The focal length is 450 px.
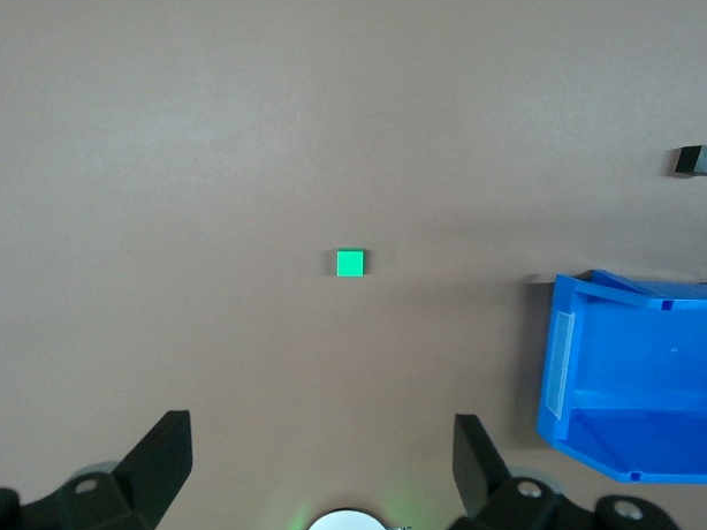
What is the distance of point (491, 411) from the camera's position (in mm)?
687

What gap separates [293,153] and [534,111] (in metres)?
0.34

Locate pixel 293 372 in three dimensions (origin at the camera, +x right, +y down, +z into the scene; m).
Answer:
(-0.093, 0.165, 0.679)

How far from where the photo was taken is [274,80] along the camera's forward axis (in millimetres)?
606

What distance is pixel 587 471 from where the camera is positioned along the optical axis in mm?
704

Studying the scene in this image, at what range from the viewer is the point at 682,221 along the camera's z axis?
636 mm

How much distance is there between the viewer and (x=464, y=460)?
0.14m

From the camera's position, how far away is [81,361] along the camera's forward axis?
2.227ft

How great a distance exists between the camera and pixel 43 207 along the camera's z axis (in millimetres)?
639

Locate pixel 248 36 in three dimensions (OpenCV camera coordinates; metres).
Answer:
(-0.140, -0.304, 0.595)

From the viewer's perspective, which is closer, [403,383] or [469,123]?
[469,123]

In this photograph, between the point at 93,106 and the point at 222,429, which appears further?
the point at 222,429

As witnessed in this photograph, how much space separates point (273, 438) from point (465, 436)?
62.7cm

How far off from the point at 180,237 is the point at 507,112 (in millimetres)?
492

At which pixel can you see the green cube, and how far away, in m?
[349, 264], 0.623 m

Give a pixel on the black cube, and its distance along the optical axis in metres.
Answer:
(694,160), 0.594 metres

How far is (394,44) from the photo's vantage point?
59.8 centimetres

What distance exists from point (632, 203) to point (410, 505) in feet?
1.89

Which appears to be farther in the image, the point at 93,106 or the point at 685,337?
the point at 685,337
